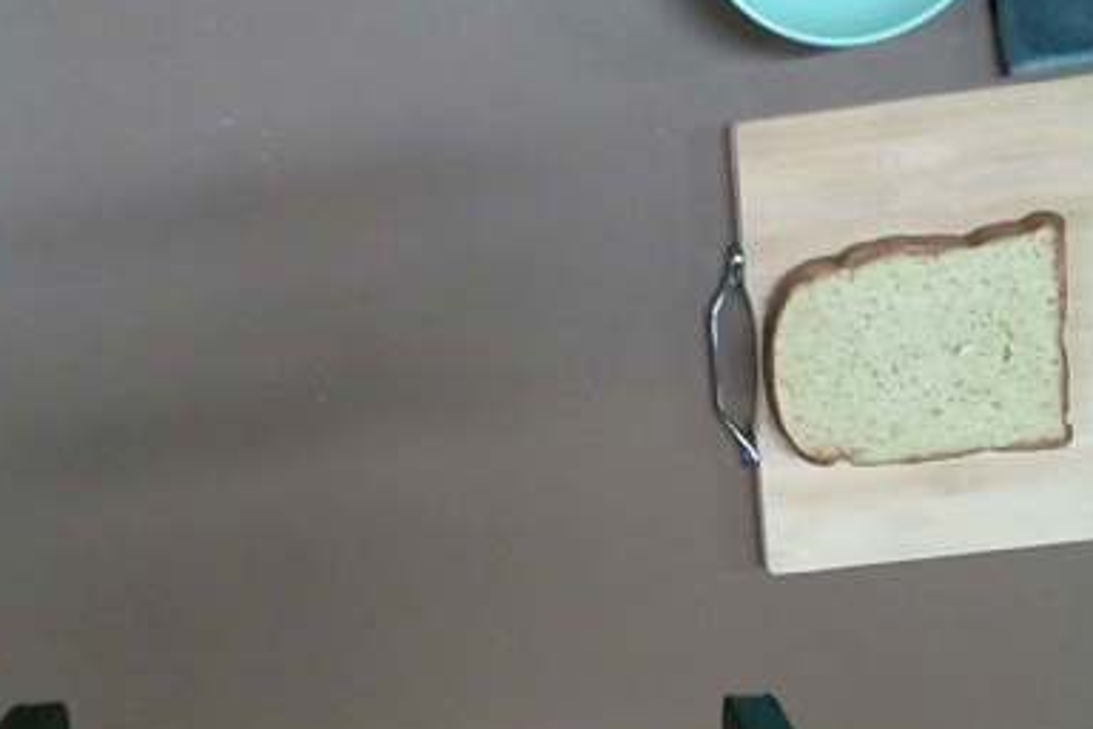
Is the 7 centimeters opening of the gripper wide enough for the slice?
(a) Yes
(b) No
(b)
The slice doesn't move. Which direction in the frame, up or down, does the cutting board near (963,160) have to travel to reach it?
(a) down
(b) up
(a)
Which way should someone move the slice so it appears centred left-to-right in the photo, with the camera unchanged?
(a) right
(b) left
(b)
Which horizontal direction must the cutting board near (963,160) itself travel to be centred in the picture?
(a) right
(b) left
(b)
